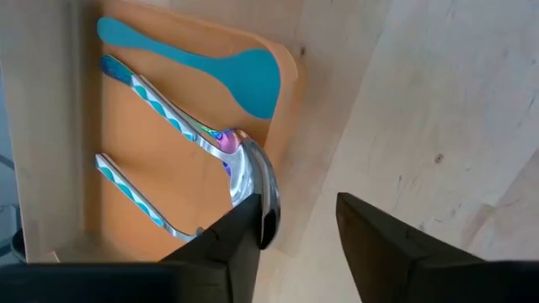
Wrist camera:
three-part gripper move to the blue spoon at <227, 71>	Left: 3.9 centimetres / up: 4.5 centimetres / forward: 9.1 centimetres
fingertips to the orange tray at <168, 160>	15.1 centimetres
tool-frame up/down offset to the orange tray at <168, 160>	Down: 2.7 centimetres
